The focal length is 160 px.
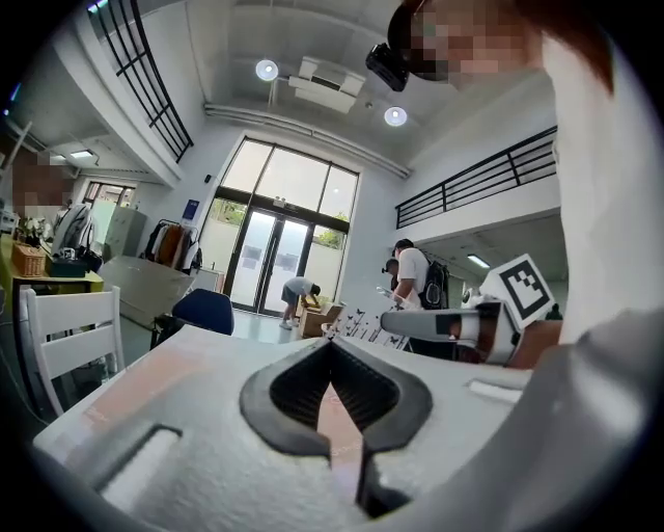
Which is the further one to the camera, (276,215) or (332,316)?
(276,215)

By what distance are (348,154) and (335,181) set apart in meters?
0.876

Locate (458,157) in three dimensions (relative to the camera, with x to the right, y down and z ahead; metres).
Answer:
(2.803, -2.334, 2.512)

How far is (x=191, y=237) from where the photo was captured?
247.5cm

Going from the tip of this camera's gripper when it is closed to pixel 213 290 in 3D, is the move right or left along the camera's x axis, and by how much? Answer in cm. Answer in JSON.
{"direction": "left", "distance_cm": 236.8}

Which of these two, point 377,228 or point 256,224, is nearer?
point 256,224

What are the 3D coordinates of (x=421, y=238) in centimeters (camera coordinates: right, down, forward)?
(199.4, -53.3, 316.7)

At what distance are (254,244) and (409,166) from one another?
4.880 metres

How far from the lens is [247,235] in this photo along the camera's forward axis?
3409 millimetres

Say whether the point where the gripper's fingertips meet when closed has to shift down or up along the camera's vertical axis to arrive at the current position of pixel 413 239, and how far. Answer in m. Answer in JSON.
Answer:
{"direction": "up", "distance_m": 0.591}

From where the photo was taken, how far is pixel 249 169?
3.488 m

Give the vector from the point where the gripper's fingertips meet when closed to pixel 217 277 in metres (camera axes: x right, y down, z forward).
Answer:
(-2.294, 0.256, 2.614)

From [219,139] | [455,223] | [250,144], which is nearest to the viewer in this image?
[455,223]

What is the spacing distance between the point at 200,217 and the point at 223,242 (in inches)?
30.33

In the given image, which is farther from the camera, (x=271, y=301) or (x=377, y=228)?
(x=377, y=228)

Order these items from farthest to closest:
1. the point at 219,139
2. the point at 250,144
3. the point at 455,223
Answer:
the point at 250,144
the point at 219,139
the point at 455,223

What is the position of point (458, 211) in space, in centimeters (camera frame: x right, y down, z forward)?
(237.1, -95.9, 239.3)

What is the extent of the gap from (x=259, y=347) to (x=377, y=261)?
386.5 cm

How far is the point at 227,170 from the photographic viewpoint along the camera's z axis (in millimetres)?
3265

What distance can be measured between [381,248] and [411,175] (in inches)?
98.33

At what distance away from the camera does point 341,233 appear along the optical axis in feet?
13.635

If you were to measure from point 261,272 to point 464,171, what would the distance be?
4.915m

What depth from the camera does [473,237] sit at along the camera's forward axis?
8.122 ft

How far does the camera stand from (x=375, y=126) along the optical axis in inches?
144.12

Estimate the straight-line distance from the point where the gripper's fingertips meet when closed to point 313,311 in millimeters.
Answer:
3008

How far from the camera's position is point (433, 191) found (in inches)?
126.12

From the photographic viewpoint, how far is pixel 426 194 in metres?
3.397
